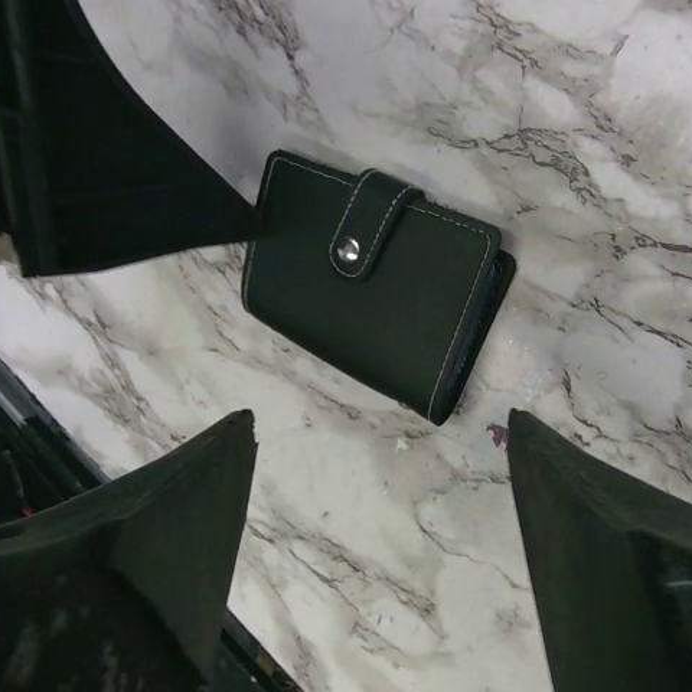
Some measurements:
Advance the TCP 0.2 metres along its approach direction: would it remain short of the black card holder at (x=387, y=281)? no
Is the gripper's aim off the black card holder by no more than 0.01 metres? no
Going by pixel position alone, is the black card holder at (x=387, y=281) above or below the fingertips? above
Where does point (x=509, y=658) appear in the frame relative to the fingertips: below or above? below
